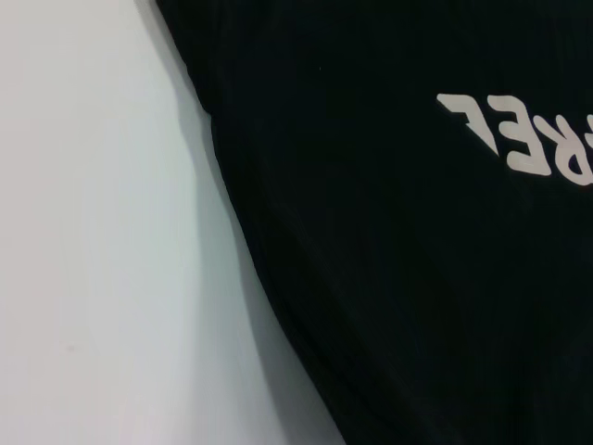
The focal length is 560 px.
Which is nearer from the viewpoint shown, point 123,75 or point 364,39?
point 123,75

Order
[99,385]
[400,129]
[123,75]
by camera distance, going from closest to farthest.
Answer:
1. [99,385]
2. [123,75]
3. [400,129]

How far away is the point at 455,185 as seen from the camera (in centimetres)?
28.6

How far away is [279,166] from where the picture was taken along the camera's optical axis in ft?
0.764

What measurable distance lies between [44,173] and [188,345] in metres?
0.079

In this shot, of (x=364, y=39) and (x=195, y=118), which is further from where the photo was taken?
(x=364, y=39)

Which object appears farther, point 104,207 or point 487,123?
point 487,123

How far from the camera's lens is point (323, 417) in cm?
21.4

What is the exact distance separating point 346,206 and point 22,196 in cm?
12.6

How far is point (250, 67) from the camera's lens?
0.248 metres

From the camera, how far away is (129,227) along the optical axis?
207 mm

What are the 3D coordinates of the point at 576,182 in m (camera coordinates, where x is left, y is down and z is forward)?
(-0.168, -0.025, 0.334)

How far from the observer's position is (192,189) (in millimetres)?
225

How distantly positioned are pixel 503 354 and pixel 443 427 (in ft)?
0.178

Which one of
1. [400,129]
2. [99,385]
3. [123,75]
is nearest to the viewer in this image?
[99,385]

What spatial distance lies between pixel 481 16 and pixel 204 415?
0.988 ft

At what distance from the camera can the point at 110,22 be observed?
238 mm

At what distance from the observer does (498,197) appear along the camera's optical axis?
0.298 m

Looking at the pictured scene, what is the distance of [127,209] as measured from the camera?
21.0 centimetres

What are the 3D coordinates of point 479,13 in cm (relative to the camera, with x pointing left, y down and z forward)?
(-12.0, -13.5, 36.3)

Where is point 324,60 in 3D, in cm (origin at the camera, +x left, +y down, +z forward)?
(-1.7, -8.0, 27.4)

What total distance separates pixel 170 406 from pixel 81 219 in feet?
0.236

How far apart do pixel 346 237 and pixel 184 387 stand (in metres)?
0.089
